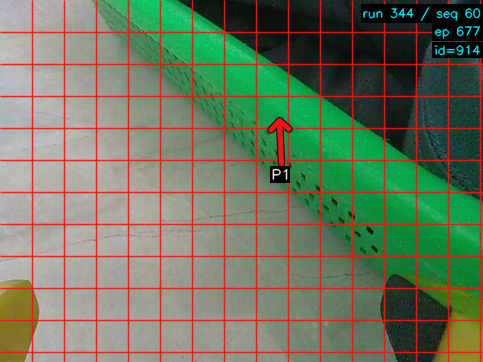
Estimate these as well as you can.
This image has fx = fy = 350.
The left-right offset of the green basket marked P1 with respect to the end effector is 0.7in to the right.
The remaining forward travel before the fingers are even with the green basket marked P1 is 0.9in.
